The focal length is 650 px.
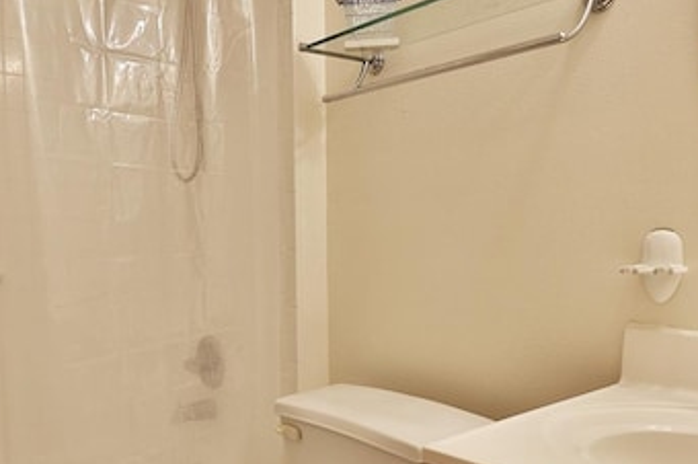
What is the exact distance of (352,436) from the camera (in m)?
1.26

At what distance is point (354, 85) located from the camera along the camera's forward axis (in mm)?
1697

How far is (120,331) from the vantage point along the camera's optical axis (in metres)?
1.47

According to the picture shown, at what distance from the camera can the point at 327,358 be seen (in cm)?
177

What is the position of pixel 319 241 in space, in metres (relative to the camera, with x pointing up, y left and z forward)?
(-0.03, 0.08, 1.76)

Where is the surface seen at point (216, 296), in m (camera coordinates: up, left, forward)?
(-0.17, 0.34, 1.63)

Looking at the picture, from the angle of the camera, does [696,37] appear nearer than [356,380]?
Yes

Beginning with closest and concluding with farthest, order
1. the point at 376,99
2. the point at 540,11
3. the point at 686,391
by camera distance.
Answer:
the point at 686,391 → the point at 540,11 → the point at 376,99

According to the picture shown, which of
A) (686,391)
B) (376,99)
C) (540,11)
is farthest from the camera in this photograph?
(376,99)

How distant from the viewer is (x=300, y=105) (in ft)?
5.73

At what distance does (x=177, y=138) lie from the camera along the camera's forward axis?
1598 mm

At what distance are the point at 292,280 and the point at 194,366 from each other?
0.34 m

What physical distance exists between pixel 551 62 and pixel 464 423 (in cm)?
71

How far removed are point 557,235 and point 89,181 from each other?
1.00m

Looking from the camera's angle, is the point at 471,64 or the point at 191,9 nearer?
the point at 471,64

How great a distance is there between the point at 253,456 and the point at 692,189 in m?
1.19

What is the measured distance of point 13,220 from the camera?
1.36m

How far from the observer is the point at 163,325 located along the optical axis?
1543mm

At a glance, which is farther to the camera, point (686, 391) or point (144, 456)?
point (144, 456)

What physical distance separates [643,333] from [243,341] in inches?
37.9

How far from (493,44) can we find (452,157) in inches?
9.4

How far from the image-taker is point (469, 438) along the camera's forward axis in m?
0.83

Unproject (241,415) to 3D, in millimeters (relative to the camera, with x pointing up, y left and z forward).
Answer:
(-482, 283, 1650)
